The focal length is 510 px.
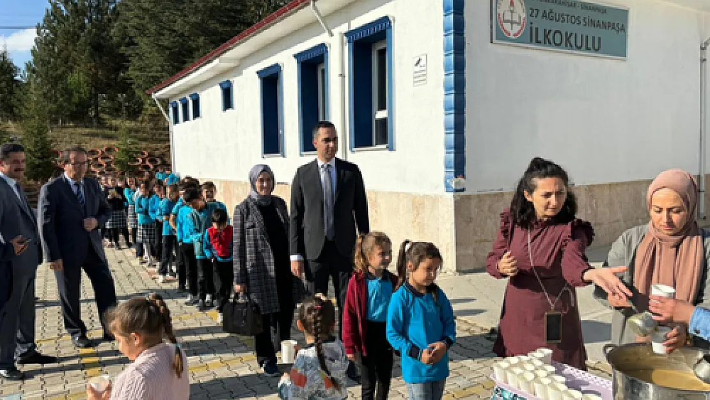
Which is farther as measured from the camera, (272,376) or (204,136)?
(204,136)

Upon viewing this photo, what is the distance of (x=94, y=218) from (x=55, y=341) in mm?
1407

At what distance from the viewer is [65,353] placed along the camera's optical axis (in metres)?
4.86

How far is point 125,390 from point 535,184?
6.99 feet

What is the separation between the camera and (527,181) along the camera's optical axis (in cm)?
269

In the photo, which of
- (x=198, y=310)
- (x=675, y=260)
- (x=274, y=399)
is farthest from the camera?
(x=198, y=310)

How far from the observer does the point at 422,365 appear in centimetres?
268

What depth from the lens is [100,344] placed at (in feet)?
16.6

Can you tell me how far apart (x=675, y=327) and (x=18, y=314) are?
479 centimetres

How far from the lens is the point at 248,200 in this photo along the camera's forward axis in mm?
4141

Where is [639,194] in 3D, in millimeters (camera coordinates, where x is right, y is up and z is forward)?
(5136, 104, 9180)

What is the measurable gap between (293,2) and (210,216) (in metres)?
5.13

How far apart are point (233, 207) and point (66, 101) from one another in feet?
99.3

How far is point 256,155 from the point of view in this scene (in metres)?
13.8

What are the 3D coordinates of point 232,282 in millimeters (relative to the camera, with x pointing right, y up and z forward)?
(-1426, -961, 5930)

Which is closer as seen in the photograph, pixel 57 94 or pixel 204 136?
pixel 204 136

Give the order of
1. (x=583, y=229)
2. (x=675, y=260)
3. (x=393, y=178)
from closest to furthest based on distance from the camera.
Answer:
1. (x=675, y=260)
2. (x=583, y=229)
3. (x=393, y=178)

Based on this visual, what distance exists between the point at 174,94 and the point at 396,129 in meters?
16.4

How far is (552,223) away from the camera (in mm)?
2678

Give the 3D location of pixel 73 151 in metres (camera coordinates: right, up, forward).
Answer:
(-2.74, 0.47, 4.96)

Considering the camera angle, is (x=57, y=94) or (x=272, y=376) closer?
(x=272, y=376)

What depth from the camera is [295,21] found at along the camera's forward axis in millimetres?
10328

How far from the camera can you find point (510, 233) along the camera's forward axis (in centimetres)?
284
